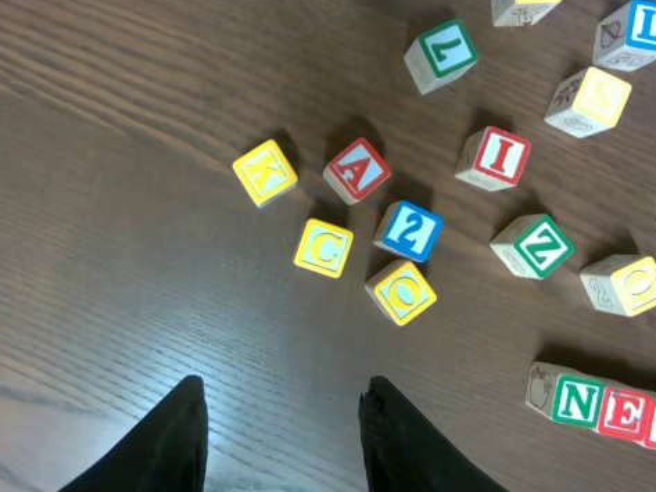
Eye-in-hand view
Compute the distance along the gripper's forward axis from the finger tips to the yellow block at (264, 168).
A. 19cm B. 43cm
A

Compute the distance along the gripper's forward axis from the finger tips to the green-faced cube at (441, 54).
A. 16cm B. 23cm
B

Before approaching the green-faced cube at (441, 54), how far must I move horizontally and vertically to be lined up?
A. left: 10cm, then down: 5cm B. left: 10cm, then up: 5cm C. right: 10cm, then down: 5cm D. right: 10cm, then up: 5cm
D

